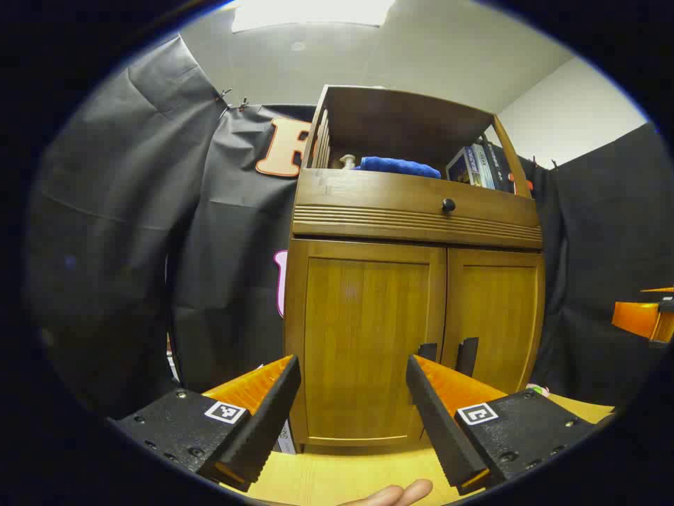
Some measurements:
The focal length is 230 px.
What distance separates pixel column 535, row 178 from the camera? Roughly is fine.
Roughly 28 inches

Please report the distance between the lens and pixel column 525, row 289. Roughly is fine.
Roughly 11 inches

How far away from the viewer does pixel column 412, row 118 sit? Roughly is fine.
Roughly 22 inches

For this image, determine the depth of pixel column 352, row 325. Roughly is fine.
Roughly 10 inches

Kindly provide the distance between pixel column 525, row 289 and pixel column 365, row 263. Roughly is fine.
Roughly 11 inches

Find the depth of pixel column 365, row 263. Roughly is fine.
Roughly 11 inches

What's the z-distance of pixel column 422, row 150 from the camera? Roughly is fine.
Roughly 27 inches

